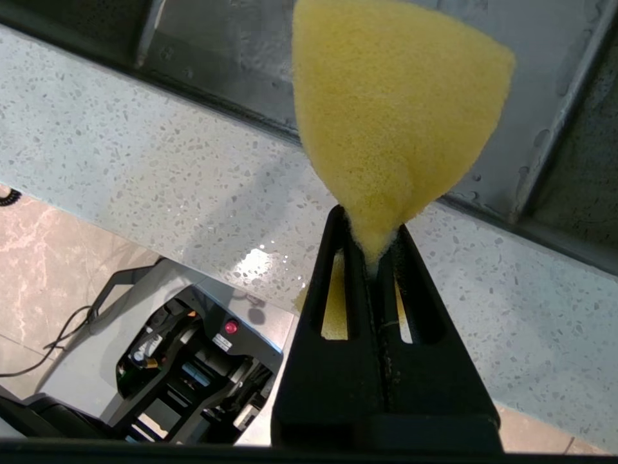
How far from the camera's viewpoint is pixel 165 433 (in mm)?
891

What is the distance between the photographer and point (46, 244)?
1319mm

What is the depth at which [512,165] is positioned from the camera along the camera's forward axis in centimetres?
46.1

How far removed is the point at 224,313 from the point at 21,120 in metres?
0.74

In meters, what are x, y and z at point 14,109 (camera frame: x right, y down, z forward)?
(-0.204, -0.085, 0.294)

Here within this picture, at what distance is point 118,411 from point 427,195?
3.271ft

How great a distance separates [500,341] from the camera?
255 mm

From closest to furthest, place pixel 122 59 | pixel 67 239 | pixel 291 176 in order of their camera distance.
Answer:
pixel 291 176
pixel 122 59
pixel 67 239

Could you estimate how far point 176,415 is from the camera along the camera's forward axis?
36.71 inches

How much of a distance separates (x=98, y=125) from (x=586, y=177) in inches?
15.60

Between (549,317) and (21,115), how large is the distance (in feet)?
1.23

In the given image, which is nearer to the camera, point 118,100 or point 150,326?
point 118,100

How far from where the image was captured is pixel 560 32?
1.463 feet

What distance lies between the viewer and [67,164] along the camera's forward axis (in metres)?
0.29

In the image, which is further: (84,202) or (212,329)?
(212,329)

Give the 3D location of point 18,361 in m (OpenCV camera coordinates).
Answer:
(-0.943, 0.421, 1.378)

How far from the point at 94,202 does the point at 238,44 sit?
295mm

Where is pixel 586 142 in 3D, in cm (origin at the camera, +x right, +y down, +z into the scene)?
(26.5, -8.6, 38.3)

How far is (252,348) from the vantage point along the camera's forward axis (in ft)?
3.24

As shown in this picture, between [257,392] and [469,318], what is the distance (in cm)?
90.0

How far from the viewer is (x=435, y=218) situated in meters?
0.26

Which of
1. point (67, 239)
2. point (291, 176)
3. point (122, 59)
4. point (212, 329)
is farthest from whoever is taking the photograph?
point (67, 239)

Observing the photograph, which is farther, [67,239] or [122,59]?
[67,239]
